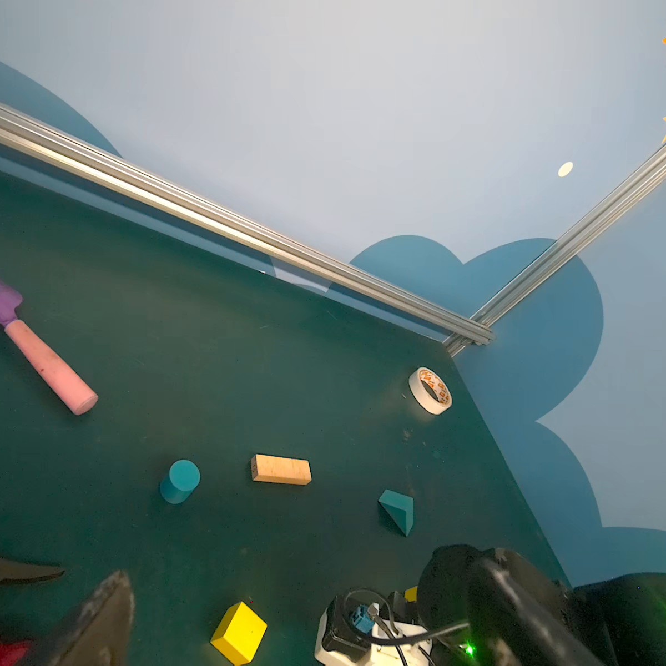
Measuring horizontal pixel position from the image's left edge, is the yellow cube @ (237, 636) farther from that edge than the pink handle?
yes

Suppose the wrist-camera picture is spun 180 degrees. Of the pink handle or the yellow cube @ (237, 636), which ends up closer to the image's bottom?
the pink handle

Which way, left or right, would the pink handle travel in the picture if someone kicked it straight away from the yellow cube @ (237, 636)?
left

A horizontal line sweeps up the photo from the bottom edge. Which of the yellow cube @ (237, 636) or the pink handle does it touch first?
the yellow cube

